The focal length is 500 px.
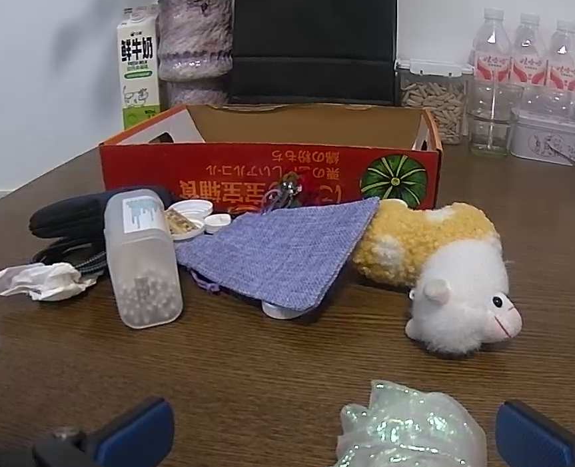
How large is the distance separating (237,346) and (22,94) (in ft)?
3.362

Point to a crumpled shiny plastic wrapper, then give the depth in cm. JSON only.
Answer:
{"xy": [402, 465], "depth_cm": 14.2}

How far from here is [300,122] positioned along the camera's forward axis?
2.127 ft

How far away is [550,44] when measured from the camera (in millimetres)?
706

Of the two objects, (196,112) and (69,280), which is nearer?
(69,280)

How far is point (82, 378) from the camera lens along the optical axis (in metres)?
0.260

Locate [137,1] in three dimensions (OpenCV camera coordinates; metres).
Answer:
(-0.301, -0.460, 0.872)

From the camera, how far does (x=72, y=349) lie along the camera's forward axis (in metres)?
0.285

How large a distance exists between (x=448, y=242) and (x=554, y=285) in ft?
0.387

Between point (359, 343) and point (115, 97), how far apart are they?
86.3 centimetres

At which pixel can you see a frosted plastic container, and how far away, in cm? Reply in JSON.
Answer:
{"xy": [142, 265], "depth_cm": 28.7}

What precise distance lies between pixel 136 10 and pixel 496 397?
2.757 feet

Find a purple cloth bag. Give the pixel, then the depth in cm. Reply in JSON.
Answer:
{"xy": [282, 252], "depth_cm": 35.3}

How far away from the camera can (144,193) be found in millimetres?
339

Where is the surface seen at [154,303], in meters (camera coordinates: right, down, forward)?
(-0.083, 0.042, 0.298)

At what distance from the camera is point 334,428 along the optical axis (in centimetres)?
22.2

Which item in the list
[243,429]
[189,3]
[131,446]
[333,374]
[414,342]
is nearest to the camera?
[131,446]

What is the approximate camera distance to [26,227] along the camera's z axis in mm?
480

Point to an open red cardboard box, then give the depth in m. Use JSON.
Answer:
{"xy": [269, 175], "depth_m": 0.446}

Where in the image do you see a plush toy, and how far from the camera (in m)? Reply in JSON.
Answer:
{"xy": [442, 272], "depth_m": 0.267}

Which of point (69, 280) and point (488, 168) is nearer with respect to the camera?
point (69, 280)

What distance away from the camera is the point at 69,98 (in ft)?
3.245

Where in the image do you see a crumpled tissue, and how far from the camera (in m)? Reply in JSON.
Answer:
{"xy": [36, 282], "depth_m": 0.325}
